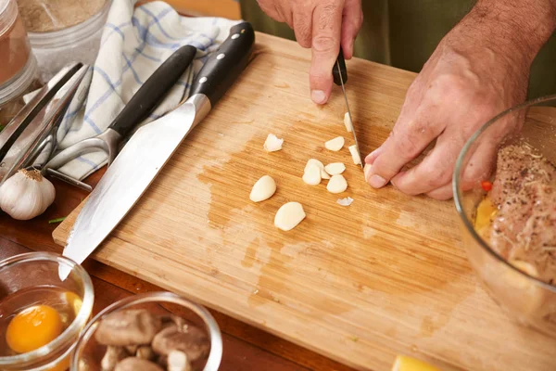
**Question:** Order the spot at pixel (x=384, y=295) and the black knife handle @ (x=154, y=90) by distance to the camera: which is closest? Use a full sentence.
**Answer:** Of the spot at pixel (x=384, y=295) and the black knife handle @ (x=154, y=90), the camera is closer to the spot at pixel (x=384, y=295).

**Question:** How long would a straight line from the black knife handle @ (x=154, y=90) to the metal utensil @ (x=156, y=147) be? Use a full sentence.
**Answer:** A straight line from the black knife handle @ (x=154, y=90) to the metal utensil @ (x=156, y=147) would be 8.7 centimetres long.

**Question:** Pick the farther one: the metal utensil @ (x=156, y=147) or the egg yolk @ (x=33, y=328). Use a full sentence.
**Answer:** Depth comparison of the metal utensil @ (x=156, y=147) and the egg yolk @ (x=33, y=328): the farther is the metal utensil.

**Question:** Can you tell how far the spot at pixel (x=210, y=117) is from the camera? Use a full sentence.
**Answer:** From where the picture was taken, the spot at pixel (x=210, y=117) is about 84.5 centimetres away.

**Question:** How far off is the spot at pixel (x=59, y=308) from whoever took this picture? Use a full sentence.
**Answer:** Looking through the camera, the spot at pixel (x=59, y=308) is about 68.3 centimetres away.

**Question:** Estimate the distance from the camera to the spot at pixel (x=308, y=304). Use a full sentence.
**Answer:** The distance from the camera to the spot at pixel (x=308, y=304) comes out to 68.9 centimetres.

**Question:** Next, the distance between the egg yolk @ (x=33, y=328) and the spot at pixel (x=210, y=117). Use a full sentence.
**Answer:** The straight-line distance between the egg yolk @ (x=33, y=328) and the spot at pixel (x=210, y=117) is 27.5 centimetres.

